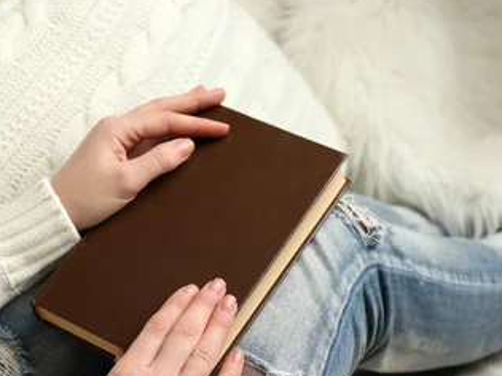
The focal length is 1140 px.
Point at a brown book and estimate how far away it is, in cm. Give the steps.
Pixel: (200, 231)
Edge pixels: (50, 321), (337, 152)
Size in pixels = sqrt((337 - 50)**2 + (321 - 152)**2) = 333 px
Real size ~ 25.0 cm
Distance = focal length * real size / size in pixels = 1140 * 25.0 / 333 = 85.6 cm
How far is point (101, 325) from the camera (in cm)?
82.1
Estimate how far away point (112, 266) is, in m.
0.843
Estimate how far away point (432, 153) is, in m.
1.108
